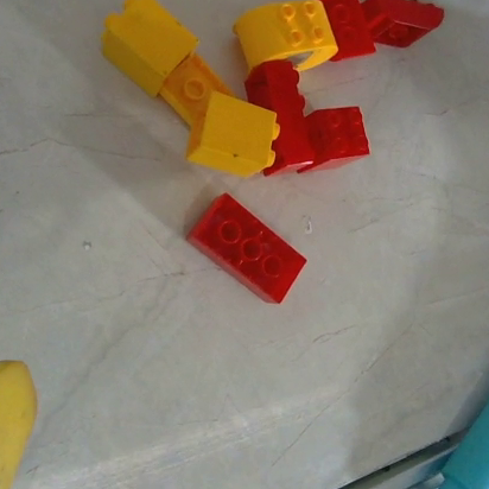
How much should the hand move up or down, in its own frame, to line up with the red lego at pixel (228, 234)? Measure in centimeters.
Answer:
Down: 5.5 centimeters
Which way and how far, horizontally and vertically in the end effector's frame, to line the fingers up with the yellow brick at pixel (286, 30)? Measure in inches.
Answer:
Right: 0.6 inches, then up: 1.9 inches
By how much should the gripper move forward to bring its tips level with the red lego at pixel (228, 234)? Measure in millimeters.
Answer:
Roughly 160 millimeters
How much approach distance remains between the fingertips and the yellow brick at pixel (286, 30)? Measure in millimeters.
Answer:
Roughly 224 millimeters
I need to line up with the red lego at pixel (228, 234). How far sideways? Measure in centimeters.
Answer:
Left: 1.9 centimeters
